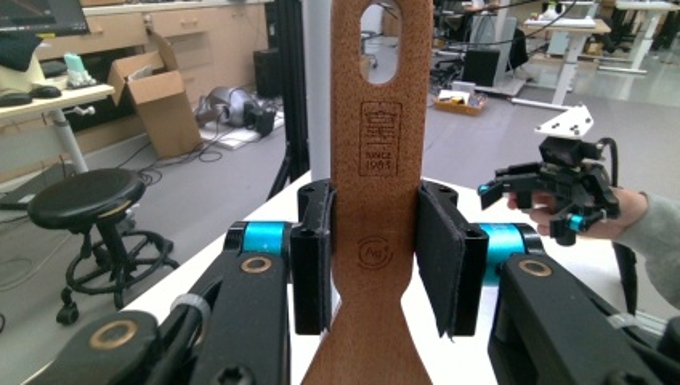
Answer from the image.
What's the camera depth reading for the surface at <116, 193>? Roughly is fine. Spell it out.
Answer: One hundred six centimetres
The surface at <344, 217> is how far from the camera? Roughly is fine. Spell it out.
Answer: Ten centimetres
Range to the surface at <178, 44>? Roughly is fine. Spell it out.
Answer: Two hundred sixty-three centimetres
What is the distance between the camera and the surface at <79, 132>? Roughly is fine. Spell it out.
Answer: Two hundred twenty-five centimetres
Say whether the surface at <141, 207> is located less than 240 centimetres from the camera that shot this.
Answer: Yep
